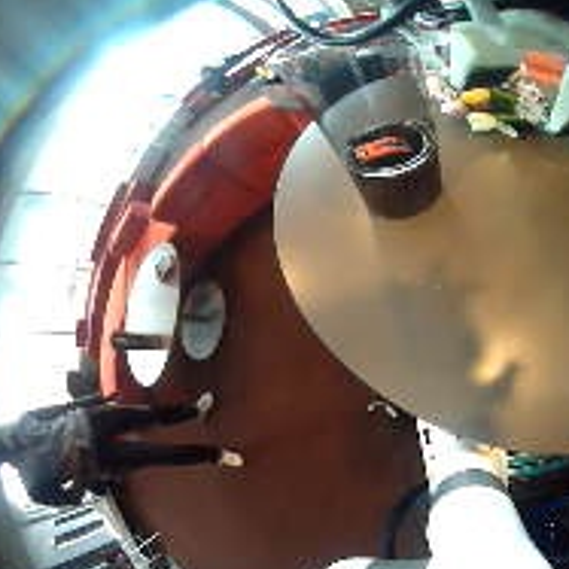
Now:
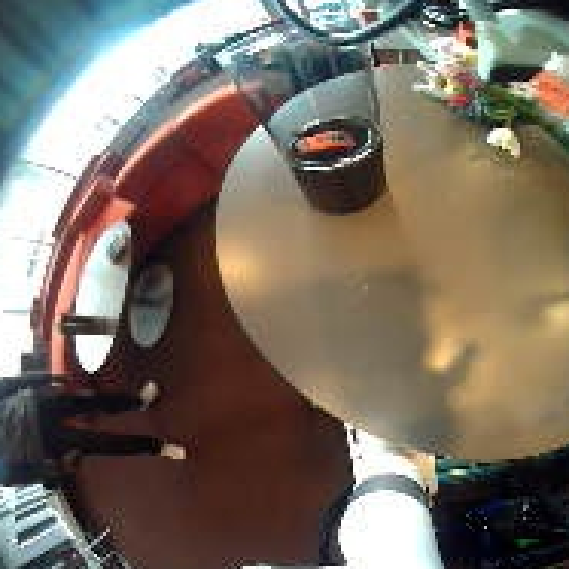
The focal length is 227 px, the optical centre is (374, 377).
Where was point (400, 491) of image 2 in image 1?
[486, 485]
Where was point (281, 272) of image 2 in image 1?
[349, 278]
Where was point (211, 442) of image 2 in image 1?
[267, 449]
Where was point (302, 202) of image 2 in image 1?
[361, 208]
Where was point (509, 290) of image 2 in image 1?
out of view
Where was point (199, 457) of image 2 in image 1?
[255, 463]
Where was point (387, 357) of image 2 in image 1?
[461, 354]
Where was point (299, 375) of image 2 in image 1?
[375, 376]
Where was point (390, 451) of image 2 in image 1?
[464, 449]
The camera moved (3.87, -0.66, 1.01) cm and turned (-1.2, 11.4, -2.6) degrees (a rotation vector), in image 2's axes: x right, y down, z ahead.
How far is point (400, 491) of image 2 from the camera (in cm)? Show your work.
Match in image 1: (486, 485)
Lens distortion: too large to triangulate
Depth ≈ 21.6 cm
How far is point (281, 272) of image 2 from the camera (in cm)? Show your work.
Match in image 1: (349, 278)
Lens distortion: too large to triangulate
Depth ≈ 28.9 cm
